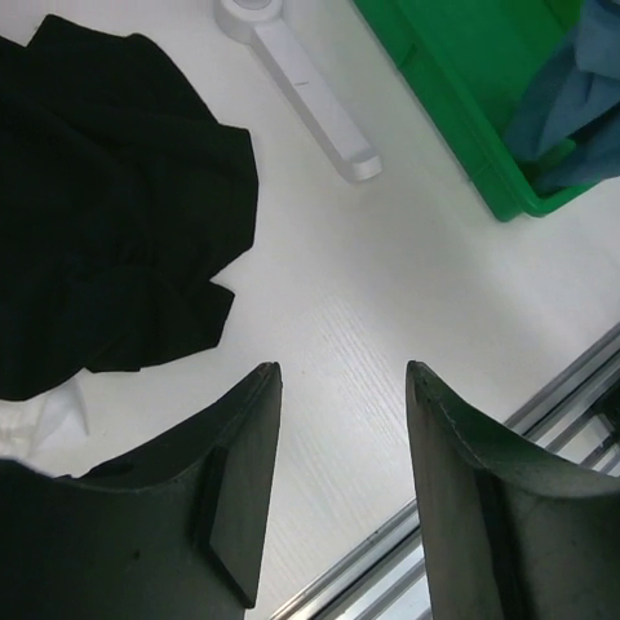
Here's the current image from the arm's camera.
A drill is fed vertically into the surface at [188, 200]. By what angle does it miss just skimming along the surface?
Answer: 84 degrees.
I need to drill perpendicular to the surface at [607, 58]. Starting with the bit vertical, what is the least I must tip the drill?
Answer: 80 degrees.
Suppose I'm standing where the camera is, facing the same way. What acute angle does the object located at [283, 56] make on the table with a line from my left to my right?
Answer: 56 degrees.
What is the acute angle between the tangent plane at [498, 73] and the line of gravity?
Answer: 90 degrees.
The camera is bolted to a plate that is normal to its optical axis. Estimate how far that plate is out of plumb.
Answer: 72 degrees.
